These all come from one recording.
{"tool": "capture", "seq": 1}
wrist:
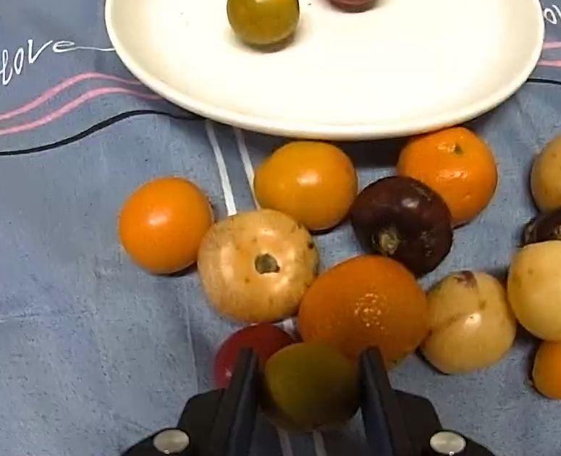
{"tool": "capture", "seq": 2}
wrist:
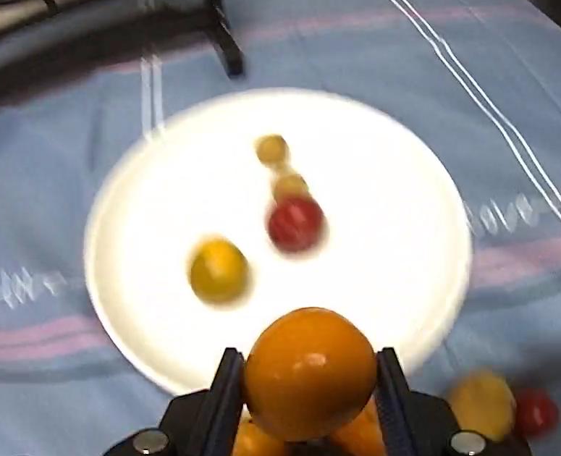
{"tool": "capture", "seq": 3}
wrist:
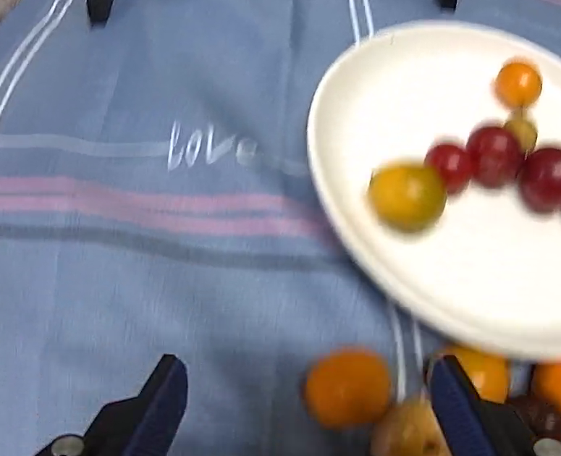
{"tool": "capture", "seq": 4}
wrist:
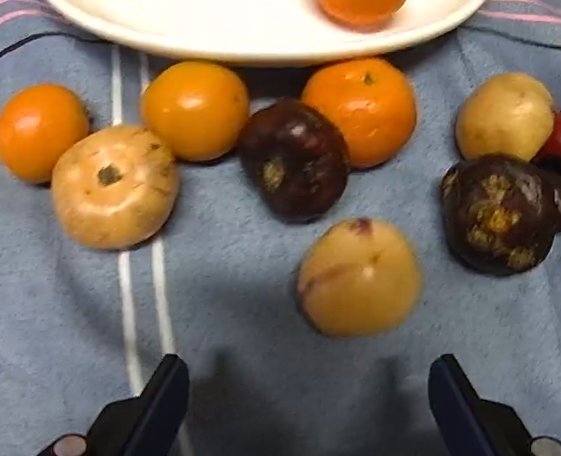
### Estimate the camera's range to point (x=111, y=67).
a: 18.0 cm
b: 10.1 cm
a

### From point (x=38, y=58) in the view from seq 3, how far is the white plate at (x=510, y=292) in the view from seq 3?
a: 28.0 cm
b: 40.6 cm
b

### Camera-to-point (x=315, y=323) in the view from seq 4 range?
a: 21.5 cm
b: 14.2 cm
b

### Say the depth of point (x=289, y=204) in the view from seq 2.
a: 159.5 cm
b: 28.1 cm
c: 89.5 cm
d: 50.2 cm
b

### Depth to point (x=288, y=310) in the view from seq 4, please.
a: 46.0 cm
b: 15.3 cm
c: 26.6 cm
b

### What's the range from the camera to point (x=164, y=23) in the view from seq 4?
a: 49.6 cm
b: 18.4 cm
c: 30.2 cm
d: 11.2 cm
b

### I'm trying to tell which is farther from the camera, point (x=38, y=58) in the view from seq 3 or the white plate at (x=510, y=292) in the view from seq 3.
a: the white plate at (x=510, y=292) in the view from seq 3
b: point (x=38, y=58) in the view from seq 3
b

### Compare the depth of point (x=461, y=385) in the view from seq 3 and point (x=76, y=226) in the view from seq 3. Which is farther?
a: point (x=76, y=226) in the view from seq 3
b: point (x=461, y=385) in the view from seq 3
a

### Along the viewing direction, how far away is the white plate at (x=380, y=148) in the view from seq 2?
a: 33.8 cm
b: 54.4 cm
a

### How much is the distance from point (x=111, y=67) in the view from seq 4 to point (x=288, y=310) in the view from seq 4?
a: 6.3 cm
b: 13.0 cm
b

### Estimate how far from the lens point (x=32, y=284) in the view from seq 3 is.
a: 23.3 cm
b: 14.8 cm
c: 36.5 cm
a

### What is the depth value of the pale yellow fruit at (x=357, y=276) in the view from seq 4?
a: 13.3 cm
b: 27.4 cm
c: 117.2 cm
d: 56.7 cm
a

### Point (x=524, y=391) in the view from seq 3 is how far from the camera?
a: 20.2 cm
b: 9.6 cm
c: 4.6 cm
a

